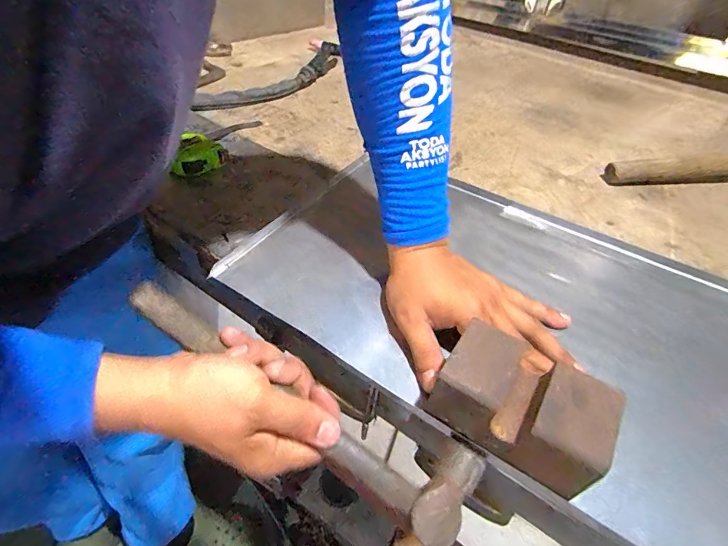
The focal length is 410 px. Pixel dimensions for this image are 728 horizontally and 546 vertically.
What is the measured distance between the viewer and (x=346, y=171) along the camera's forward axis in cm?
55.9

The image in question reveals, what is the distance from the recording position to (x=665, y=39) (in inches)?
36.24

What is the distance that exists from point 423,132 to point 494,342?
177mm

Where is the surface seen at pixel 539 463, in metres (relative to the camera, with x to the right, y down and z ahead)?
(0.120, 0.132, 0.292)

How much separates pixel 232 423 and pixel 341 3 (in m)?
0.32

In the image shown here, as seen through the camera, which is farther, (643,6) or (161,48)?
(643,6)

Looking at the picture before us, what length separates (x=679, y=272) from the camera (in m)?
0.47

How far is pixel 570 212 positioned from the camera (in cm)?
52.9

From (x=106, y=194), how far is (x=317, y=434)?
0.755ft

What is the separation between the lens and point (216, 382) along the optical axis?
0.25 metres

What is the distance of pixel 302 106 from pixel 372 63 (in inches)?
16.18

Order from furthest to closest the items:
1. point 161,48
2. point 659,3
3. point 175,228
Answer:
point 659,3 → point 175,228 → point 161,48

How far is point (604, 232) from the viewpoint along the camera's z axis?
508 mm

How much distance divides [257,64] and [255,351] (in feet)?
2.28

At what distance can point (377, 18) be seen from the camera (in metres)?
0.30

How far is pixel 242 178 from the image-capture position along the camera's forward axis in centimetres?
53.0

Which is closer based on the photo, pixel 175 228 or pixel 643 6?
pixel 175 228

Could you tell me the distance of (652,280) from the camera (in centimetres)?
47.2

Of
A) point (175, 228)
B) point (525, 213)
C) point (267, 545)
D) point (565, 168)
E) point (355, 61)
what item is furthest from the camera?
point (267, 545)

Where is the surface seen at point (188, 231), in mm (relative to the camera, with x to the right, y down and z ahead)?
(-201, -48, 453)

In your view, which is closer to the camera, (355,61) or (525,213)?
(355,61)

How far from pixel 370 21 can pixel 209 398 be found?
0.939 feet

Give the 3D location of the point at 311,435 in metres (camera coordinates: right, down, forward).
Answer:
(-0.037, 0.111, 0.279)
